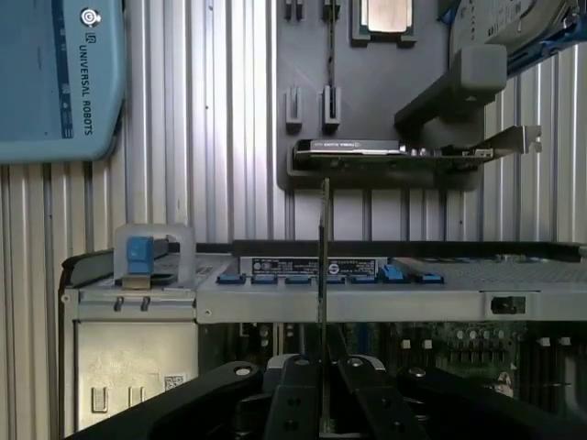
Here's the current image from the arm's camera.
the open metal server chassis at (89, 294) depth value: 19.4 centimetres.
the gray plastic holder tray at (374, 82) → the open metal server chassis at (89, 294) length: 30.8 centimetres.
